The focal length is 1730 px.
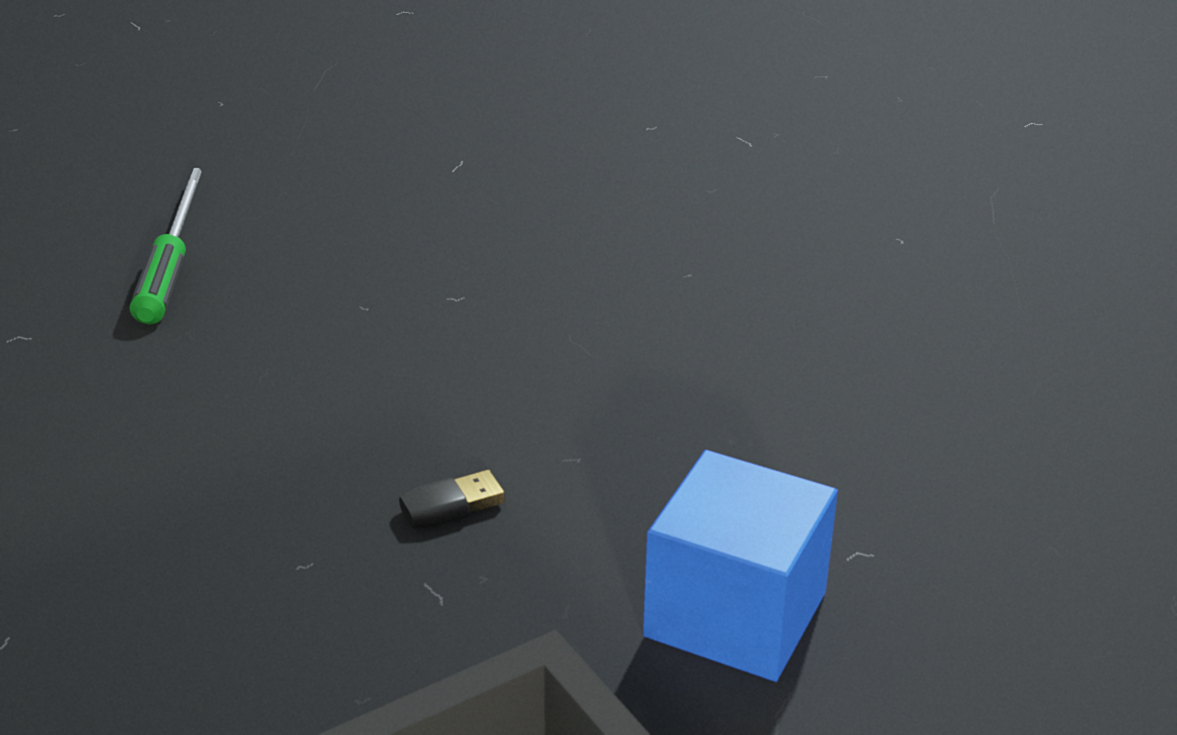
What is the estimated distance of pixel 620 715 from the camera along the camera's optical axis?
358mm

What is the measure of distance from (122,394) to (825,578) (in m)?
0.241

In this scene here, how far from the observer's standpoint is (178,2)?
834 mm

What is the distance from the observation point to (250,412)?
567 mm

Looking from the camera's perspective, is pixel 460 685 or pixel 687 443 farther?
pixel 687 443

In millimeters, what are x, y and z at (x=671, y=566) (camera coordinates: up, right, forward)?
(-53, 22, 464)

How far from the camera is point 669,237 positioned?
0.660m

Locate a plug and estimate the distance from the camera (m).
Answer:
[450, 499], 0.520 m

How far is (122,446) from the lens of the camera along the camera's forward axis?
551 mm

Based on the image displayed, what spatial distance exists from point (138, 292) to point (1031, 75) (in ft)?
1.343

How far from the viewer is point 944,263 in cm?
64.7

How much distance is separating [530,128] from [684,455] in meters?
0.229

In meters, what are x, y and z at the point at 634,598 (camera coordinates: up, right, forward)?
(-0.066, 0.013, 0.496)

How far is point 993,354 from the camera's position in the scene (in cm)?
59.8

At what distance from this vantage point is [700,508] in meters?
0.468

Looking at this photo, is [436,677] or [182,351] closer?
[436,677]

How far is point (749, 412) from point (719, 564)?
0.398 ft
